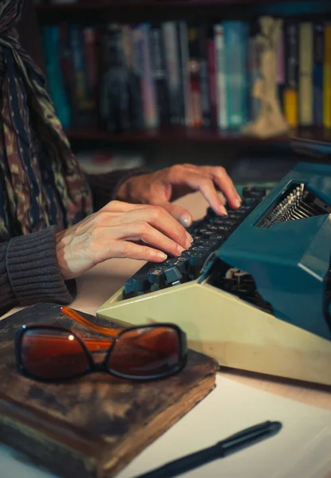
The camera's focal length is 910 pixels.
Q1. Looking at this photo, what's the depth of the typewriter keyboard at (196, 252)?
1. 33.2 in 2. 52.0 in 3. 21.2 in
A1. 1

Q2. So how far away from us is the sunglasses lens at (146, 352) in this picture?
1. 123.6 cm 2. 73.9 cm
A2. 2

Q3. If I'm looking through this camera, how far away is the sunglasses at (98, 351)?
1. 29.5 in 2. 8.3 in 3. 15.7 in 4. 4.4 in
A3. 1

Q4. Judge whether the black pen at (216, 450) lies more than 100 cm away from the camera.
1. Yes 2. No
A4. 2

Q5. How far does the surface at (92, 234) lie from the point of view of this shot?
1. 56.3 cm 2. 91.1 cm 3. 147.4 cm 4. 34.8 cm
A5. 2

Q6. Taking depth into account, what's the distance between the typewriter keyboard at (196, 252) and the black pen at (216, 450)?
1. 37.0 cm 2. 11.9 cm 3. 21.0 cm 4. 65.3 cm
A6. 3

